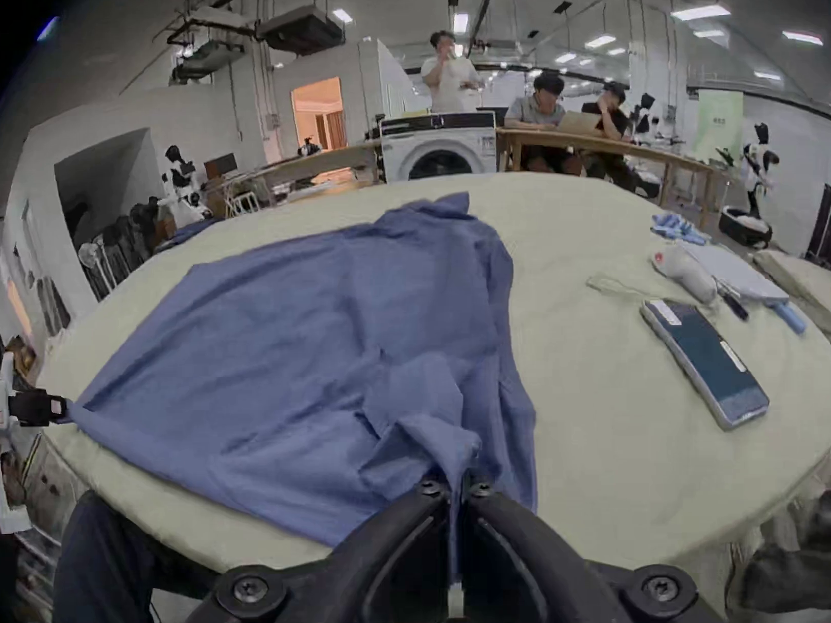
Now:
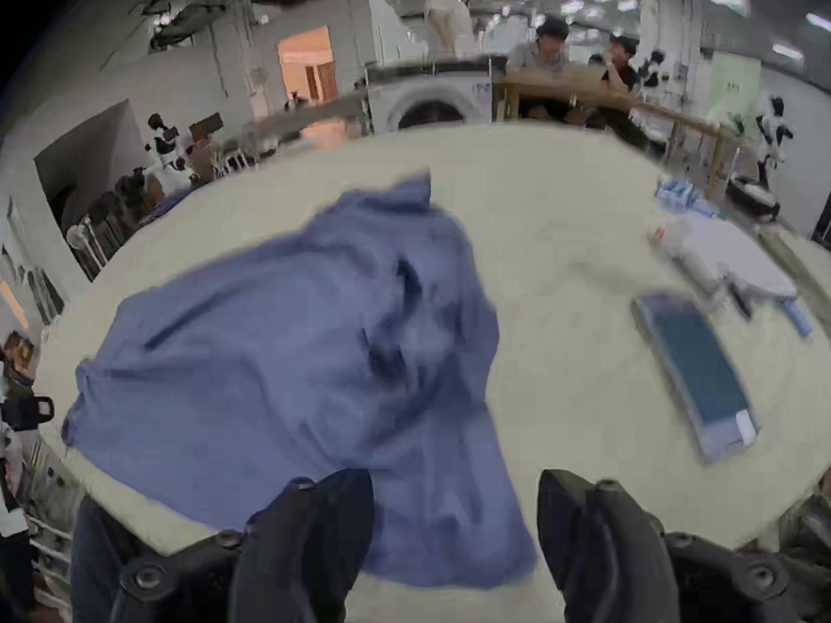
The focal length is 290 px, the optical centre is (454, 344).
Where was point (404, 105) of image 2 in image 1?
[414, 155]
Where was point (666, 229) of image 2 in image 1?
[664, 253]
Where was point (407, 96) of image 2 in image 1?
[418, 147]
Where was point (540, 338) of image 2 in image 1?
[564, 338]
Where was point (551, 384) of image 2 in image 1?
[578, 373]
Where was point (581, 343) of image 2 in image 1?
[600, 341]
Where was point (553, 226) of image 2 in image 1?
[563, 254]
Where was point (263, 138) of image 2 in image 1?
[275, 182]
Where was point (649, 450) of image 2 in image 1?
[673, 423]
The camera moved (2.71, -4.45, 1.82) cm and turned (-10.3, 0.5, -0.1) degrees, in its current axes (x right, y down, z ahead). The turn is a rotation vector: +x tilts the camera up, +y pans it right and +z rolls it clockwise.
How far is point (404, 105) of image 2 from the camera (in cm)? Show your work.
Same point in image 1: (414, 155)
Lens distortion: too large to triangulate
Depth by eye ≈ 106.4 cm
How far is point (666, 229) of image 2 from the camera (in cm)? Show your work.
Same point in image 1: (664, 253)
Lens distortion: too large to triangulate
Depth by eye ≈ 28.5 cm
